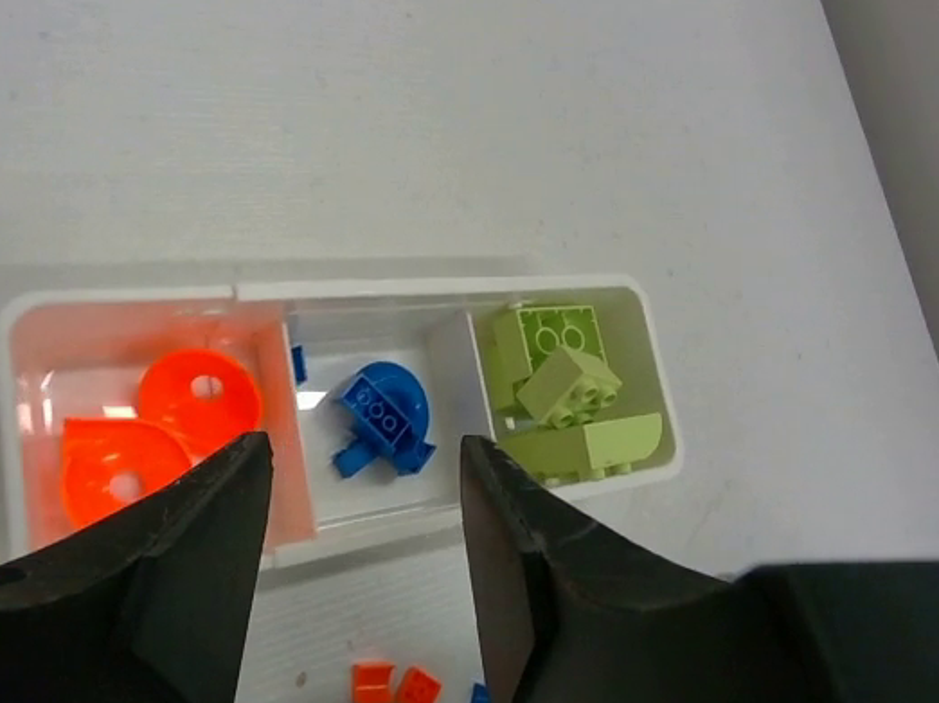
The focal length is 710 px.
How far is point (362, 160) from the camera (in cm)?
36.0
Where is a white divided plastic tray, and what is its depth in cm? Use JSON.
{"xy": [76, 349], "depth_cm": 26.0}
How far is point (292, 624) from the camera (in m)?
0.291
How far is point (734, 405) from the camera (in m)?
0.443
